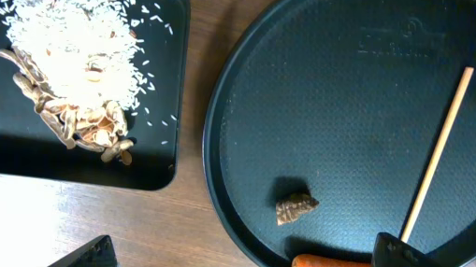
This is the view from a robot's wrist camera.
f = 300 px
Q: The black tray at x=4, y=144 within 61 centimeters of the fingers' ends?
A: Yes
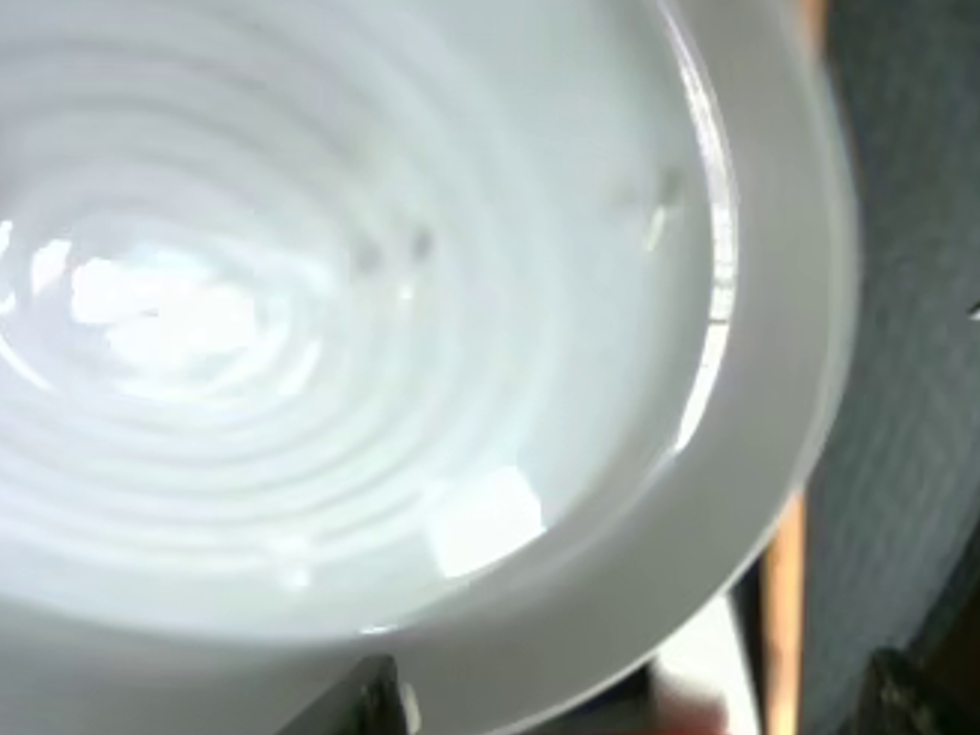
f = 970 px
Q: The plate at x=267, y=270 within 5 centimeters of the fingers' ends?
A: No
